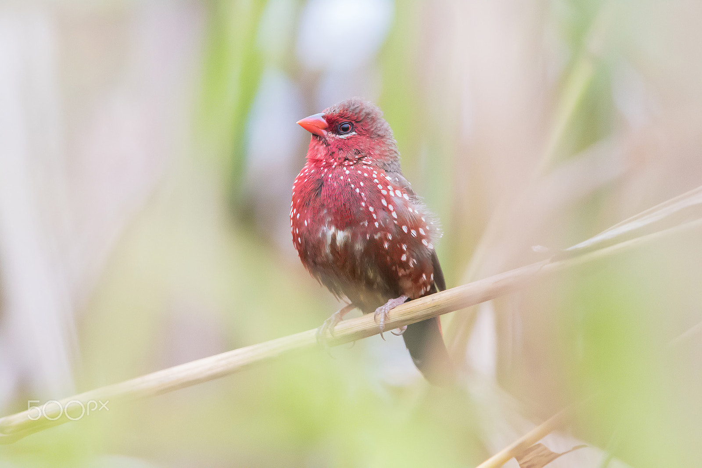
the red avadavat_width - 4.0 cm
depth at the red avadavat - 17.8 cm
